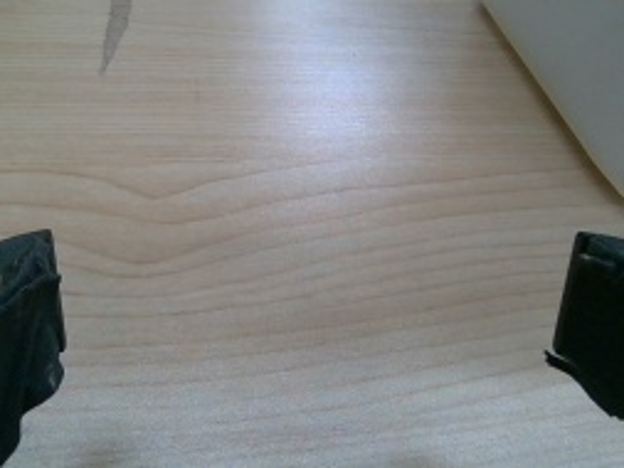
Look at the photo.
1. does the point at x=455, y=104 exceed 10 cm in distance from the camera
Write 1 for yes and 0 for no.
1
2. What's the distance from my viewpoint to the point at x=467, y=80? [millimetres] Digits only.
238
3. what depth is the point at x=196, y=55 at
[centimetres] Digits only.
22
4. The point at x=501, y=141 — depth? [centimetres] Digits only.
21
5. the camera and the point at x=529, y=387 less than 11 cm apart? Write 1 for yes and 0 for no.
0
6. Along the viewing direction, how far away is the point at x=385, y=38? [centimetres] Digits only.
25
